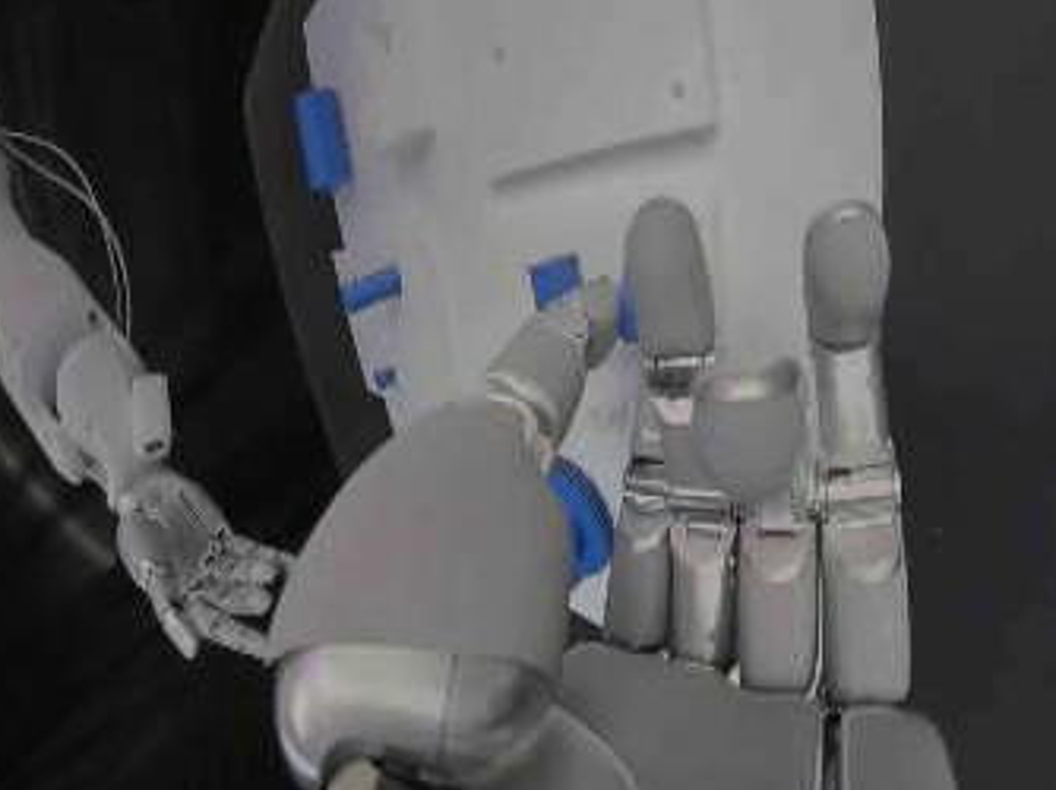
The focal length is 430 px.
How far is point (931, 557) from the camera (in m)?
0.123
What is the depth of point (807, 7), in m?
0.092
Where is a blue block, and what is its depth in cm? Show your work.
Location: (320, 131)
Edges: (316, 88), (331, 195)
Size in the image = sqrt((331 - 316)**2 + (195 - 88)**2) = 108 px
Real size ~ 6.7 cm
Distance = focal length * real size / size in the image = 430 * 6.7 / 108 = 26.7 cm
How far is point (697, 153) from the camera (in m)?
0.129
